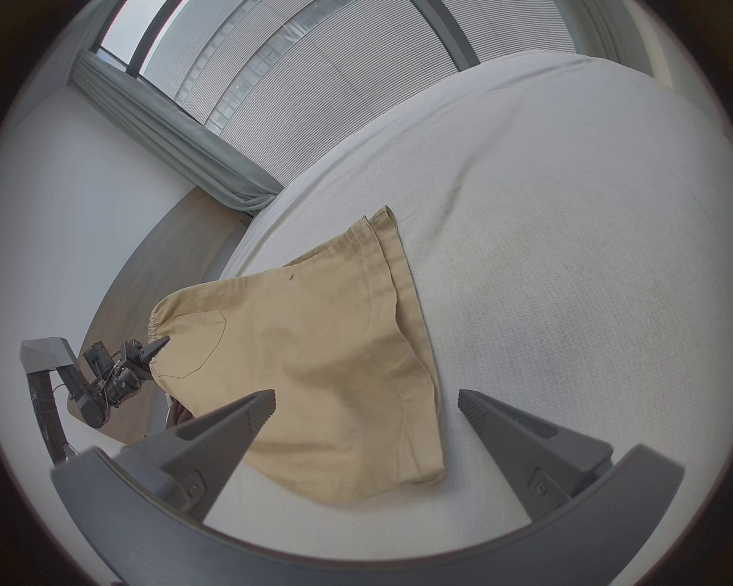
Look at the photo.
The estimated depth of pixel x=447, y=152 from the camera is 215 millimetres.
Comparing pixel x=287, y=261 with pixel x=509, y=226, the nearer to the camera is pixel x=509, y=226.
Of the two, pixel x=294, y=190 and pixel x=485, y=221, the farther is pixel x=294, y=190.
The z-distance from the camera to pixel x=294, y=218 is 483 millimetres.
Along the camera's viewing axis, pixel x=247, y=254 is 690 millimetres out.
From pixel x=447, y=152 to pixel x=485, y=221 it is 152 millimetres.
